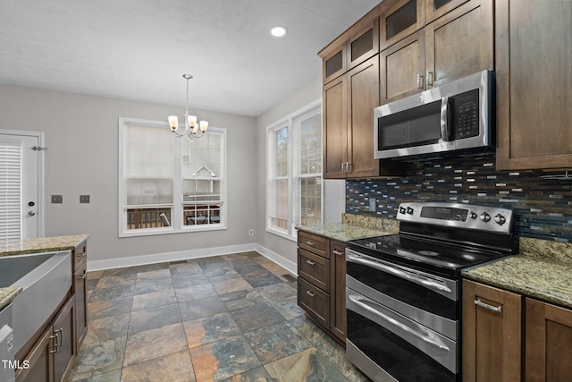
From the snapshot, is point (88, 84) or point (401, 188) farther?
point (88, 84)

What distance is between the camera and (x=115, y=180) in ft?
14.5

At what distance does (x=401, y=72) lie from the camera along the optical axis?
1954 mm

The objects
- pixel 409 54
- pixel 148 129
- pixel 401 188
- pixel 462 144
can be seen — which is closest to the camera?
pixel 462 144

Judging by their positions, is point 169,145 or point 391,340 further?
point 169,145

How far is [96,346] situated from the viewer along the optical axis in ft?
7.38

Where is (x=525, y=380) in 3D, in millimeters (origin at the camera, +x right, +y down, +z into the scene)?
(959, 760, 1113)

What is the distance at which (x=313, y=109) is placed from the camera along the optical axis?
3711mm

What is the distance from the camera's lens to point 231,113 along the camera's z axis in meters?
5.20

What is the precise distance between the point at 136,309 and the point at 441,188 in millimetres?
3148

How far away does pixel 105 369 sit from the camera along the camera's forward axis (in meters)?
1.97

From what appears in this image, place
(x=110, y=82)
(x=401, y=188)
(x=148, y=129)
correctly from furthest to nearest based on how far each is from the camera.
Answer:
(x=148, y=129)
(x=110, y=82)
(x=401, y=188)

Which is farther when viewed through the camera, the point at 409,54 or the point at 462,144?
the point at 409,54

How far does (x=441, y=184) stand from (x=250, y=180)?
3.89 metres

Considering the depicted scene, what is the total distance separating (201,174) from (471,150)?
4.38m

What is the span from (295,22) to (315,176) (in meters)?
1.81

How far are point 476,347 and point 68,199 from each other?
503 cm

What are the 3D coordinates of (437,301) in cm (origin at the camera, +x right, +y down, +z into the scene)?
(76, 55, 138)

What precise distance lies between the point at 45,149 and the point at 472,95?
5101mm

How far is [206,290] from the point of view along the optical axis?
11.3ft

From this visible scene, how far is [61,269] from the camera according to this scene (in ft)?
5.69

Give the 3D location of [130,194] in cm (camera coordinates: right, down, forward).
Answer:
(-257, 6, 461)

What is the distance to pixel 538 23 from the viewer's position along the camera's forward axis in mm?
1278
